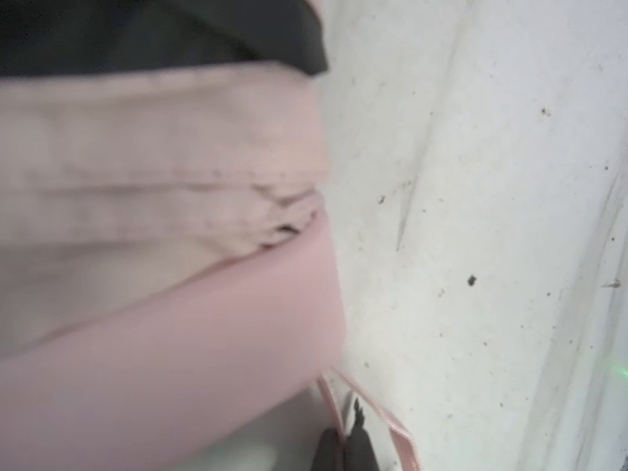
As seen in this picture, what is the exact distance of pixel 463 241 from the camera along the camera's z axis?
0.106m

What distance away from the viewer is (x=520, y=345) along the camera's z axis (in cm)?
12.5

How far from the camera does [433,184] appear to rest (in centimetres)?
9.8

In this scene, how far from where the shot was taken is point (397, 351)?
0.103m

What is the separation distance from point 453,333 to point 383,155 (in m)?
0.053

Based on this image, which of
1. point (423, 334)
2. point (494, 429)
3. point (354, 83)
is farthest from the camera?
point (494, 429)

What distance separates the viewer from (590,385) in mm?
149

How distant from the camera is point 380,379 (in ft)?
0.336

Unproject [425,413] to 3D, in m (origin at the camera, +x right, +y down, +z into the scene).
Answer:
(0.032, 0.047, 0.112)

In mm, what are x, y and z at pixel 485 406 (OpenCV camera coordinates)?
(55, 51, 123)

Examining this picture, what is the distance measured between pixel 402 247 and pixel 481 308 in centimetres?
3.7

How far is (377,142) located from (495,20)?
46mm

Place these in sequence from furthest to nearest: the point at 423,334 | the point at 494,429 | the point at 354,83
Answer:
1. the point at 494,429
2. the point at 423,334
3. the point at 354,83

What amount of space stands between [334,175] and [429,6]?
4.3 centimetres

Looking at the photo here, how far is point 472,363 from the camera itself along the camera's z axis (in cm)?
11.6

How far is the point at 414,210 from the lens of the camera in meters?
0.097

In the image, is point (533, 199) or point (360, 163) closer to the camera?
point (360, 163)

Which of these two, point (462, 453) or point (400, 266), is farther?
point (462, 453)

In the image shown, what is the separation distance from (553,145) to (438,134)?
47 millimetres

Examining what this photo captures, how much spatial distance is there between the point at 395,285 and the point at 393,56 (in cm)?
5.1

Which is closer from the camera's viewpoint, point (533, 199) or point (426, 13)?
point (426, 13)

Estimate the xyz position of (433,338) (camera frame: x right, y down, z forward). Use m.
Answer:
(0.033, 0.027, 0.108)

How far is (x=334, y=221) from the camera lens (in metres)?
0.088
